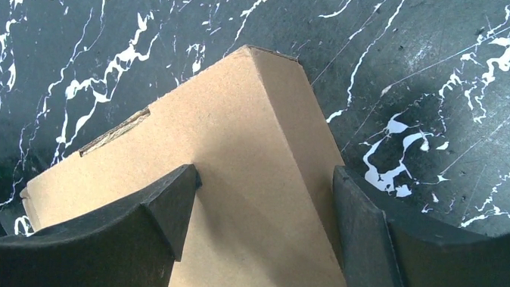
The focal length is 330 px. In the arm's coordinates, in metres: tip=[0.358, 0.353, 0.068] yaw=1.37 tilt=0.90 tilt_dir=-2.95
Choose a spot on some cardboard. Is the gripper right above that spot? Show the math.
Cardboard: pixel (237, 123)
Spot straight below the gripper: (262, 172)
Gap right in the picture ≈ -0.006 m
Gap up in the picture ≈ 0.022 m
Picture right, in the arm's axes = (cos(yaw), sin(yaw)) = (cos(1.37), sin(1.37)) = (0.199, 0.980)
Picture up, in the arm's axes = (-sin(yaw), cos(yaw)) = (-0.980, 0.199)
Move = gap right * picture right + gap up * picture up = -0.006 * (0.199, 0.980) + 0.022 * (-0.980, 0.199) = (-0.023, -0.002) m
New position = tip + move = (0.358, 0.353) + (-0.023, -0.002) = (0.335, 0.351) m
Distance to move = sqrt((-0.023)^2 + (-0.002)^2) = 0.023 m
Lined up (within 0.02 m)? 0.023 >= 0.02, so no
